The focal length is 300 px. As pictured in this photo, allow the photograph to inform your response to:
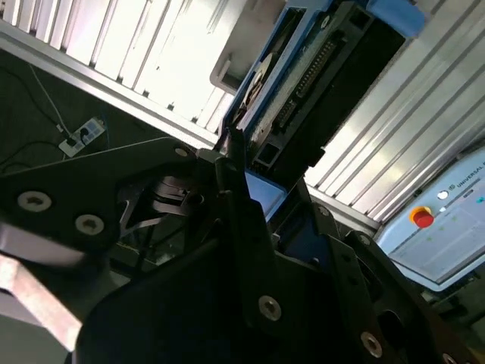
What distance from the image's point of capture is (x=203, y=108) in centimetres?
45.5

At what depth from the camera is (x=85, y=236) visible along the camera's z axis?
0.062m

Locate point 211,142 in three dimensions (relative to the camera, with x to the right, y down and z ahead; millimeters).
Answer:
(-48, -62, 485)

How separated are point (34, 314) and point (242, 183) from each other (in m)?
0.069

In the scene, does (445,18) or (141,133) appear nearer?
(445,18)

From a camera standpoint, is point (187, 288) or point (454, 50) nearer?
point (187, 288)

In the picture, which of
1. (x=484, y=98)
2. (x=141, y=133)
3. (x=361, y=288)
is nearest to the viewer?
(x=361, y=288)

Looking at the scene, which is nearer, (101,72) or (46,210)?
(46,210)

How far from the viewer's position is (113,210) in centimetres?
7.2

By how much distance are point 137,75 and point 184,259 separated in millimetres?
414

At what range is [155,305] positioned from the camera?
0.201ft

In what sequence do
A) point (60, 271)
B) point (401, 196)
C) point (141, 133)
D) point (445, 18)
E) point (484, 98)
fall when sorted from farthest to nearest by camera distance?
point (141, 133) > point (401, 196) > point (484, 98) > point (445, 18) > point (60, 271)

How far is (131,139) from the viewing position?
1357mm

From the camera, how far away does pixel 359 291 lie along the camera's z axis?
0.082 m

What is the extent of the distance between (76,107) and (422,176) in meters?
1.306

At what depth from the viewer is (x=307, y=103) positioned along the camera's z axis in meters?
0.111

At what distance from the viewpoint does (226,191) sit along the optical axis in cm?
9.4

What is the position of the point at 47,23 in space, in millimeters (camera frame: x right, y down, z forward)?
(-252, -206, 389)

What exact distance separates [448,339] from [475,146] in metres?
0.521

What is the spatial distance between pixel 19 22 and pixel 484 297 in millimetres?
2773

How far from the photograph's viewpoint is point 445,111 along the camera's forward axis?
1.516 ft

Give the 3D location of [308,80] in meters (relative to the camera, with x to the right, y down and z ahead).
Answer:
(0.024, -0.036, 0.109)

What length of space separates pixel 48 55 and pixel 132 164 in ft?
1.404
